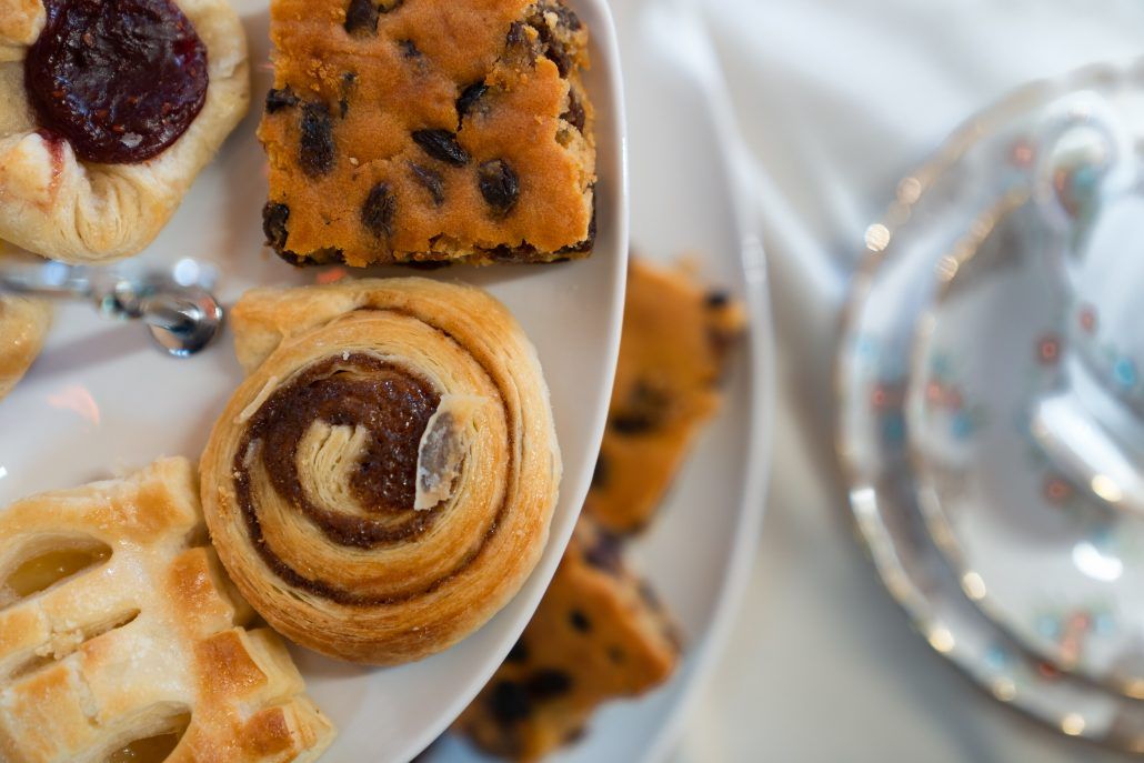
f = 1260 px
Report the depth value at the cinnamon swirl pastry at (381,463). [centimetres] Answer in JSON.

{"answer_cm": 23.3}

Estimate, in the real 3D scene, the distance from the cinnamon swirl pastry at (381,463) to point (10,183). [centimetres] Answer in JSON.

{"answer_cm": 8.7}

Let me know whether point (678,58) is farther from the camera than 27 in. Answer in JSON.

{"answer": false}

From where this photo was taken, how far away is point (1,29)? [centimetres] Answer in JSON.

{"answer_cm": 23.3}

